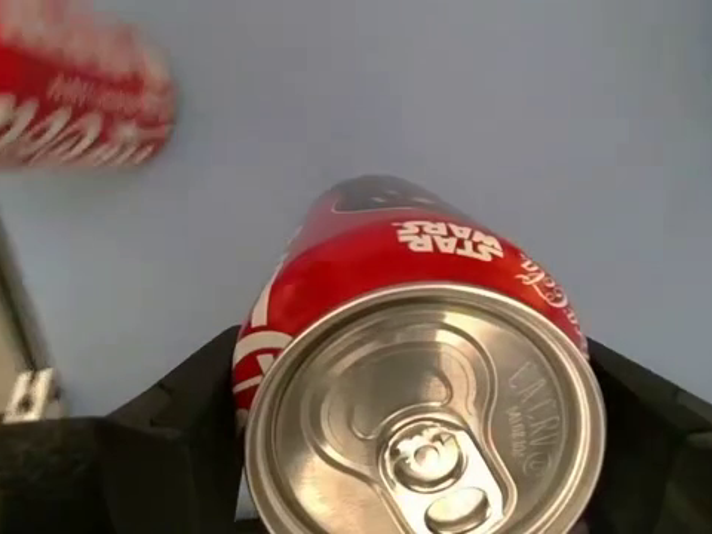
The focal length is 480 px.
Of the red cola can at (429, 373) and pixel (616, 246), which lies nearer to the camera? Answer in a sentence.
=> The nearer one is the red cola can at (429, 373).
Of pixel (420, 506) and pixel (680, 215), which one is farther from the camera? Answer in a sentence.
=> The farther one is pixel (680, 215).
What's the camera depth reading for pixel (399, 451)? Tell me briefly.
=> Depth: 7.5 centimeters.
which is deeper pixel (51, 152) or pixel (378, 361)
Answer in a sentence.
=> Pixel (51, 152) lies farther out.
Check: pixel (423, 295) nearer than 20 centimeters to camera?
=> yes
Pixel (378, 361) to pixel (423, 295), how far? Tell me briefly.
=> Looks like 1.2 centimeters.
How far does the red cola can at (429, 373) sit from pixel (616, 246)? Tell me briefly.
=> Somewhere around 19.0 centimeters.
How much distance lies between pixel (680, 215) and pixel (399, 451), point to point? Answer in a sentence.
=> It comes to 21.1 centimeters.
